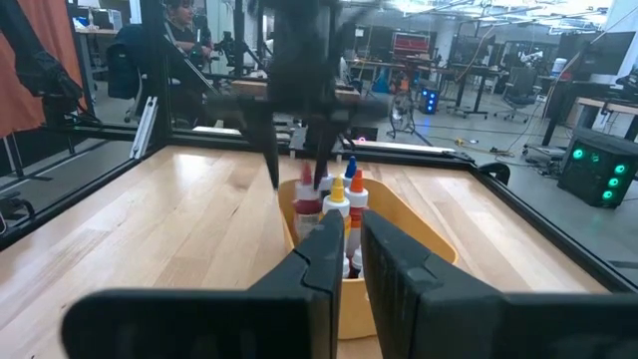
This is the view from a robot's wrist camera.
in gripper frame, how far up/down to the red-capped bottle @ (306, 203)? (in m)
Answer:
You'd move 0.098 meters down.
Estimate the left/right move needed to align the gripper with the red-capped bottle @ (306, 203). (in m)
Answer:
That's 0.024 meters to the left.
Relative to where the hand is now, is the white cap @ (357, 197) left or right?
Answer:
right
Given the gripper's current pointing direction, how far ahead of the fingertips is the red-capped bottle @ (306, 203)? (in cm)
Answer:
Roughly 23.3 centimeters.
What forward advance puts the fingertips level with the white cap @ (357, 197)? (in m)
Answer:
The white cap @ (357, 197) is 0.207 meters ahead.
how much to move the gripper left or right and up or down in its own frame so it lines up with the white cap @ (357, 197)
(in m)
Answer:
Move the gripper 0.029 meters to the right and 0.079 meters down.
